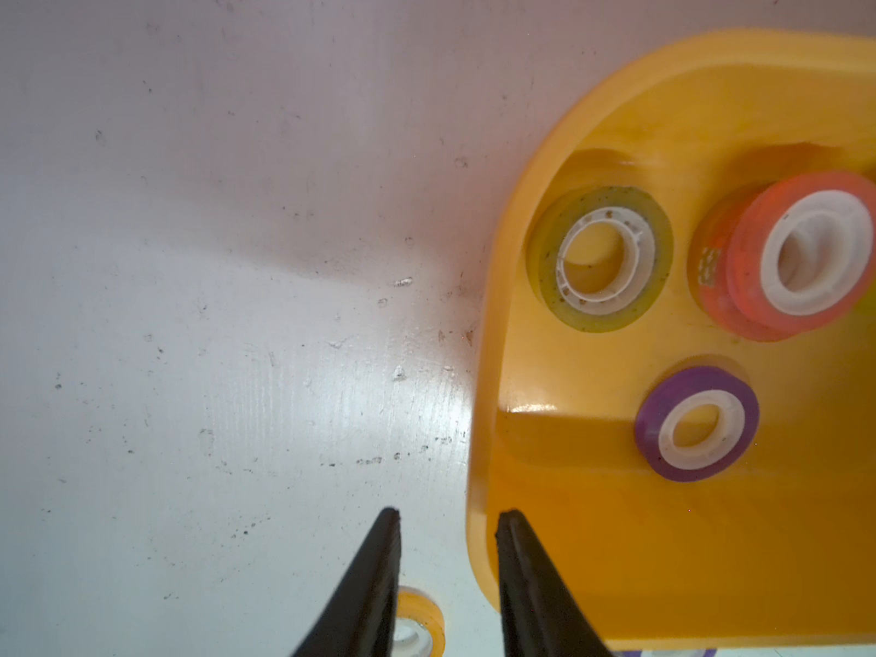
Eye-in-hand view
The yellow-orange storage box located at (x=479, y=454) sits 0.02 metres from the gripper's fingertips.
